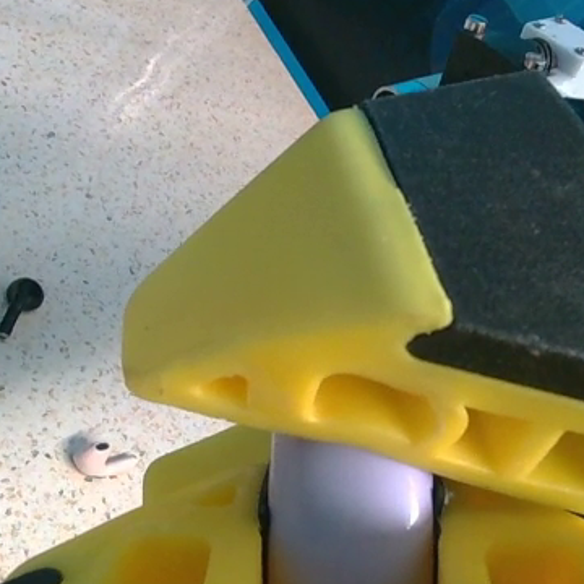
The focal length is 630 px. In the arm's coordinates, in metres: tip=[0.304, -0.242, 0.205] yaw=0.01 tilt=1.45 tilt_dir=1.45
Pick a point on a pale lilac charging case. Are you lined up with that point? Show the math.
Pale lilac charging case: pixel (351, 542)
Going straight down, the gripper lands at: (350, 505)
Gap right in the image ≈ -0.014 m
Gap up in the image ≈ -0.016 m
Image right, in the arm's axes = (cos(yaw), sin(yaw)) = (cos(0.01), sin(0.01)) = (1.000, 0.010)
Image up, in the arm's axes = (-sin(yaw), cos(yaw)) = (-0.010, 1.000)
Move = gap right × image right + gap up × image up = -0.014 × (1.000, 0.010) + (-0.016) × (-0.010, 1.000) = (-0.014, -0.016) m
Goal = tip + move = (0.304, -0.242) + (-0.014, -0.016) = (0.290, -0.258) m
Length of the move = √((-0.014)² + (-0.016)²) = 0.021 m
Lined up (within 0.02 m)? 0.021 ≥ 0.02, so no
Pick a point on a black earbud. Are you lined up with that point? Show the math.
Black earbud: pixel (20, 304)
Going straight down, the gripper lands at: (350, 505)
Gap right in the image ≈ -0.027 m
Gap up in the image ≈ 0.165 m
Image right, in the arm's axes = (cos(yaw), sin(yaw)) = (cos(0.01), sin(0.01)) = (1.000, 0.010)
Image up, in the arm's axes = (-sin(yaw), cos(yaw)) = (-0.010, 1.000)
Move = gap right × image right + gap up × image up = -0.027 × (1.000, 0.010) + 0.165 × (-0.010, 1.000) = (-0.029, 0.165) m
Goal = tip + move = (0.304, -0.242) + (-0.029, 0.165) = (0.275, -0.077) m
Length of the move = √((-0.029)² + 0.165²) = 0.168 m
Lined up (within 0.02 m)? 0.168 ≥ 0.02, so no
